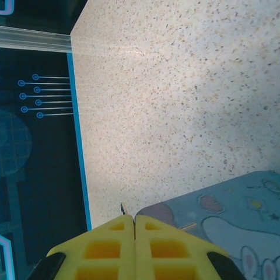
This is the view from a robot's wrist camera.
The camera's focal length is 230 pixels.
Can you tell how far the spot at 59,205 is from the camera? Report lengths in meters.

roughly 0.653 meters

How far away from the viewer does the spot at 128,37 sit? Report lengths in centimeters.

roughly 35.8 centimeters

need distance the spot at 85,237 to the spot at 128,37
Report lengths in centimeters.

roughly 34.5 centimeters

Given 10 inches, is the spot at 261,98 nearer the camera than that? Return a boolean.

true

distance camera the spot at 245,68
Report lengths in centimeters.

roughly 19.8 centimeters

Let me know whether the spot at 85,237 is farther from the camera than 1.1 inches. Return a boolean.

true

